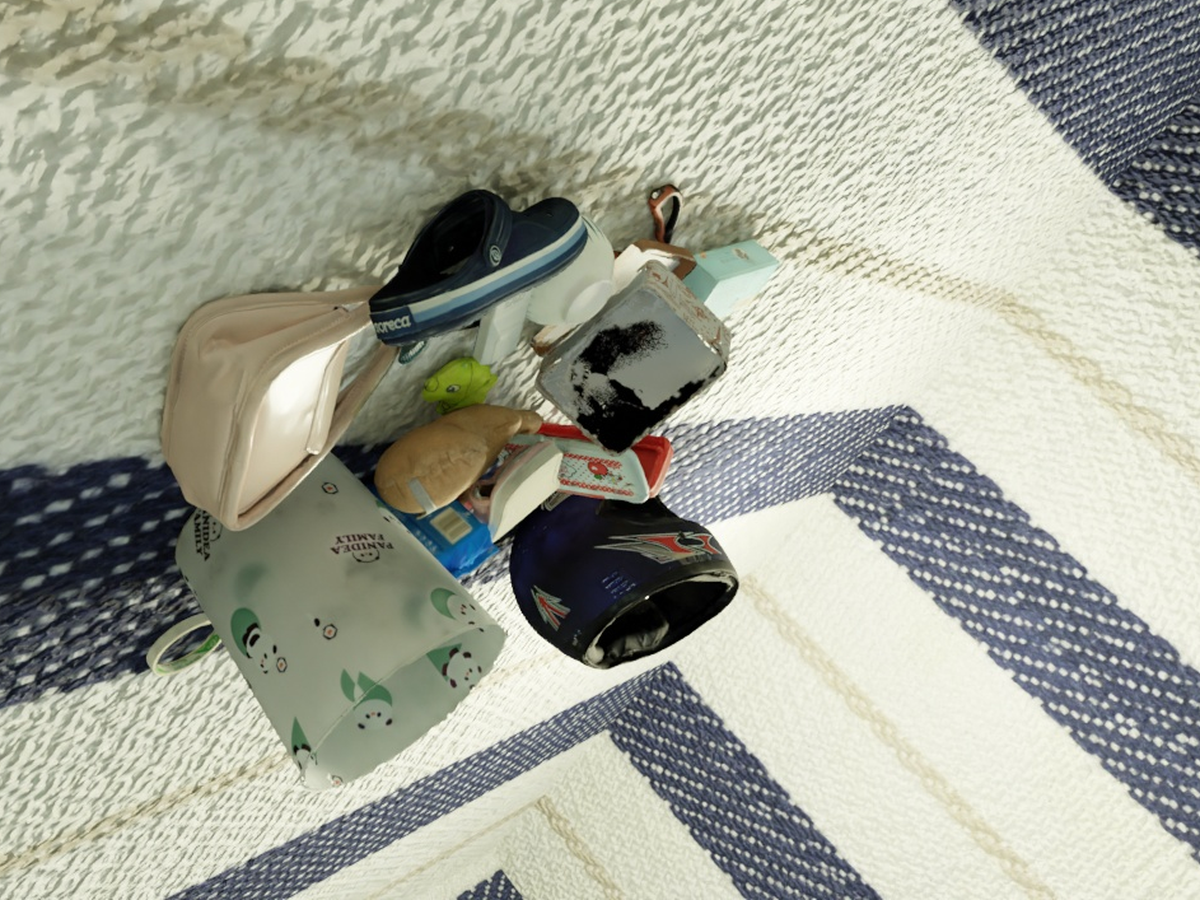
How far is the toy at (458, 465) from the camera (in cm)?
119.0
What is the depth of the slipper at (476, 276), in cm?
97.0
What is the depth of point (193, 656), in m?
1.216
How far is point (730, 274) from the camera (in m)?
1.399
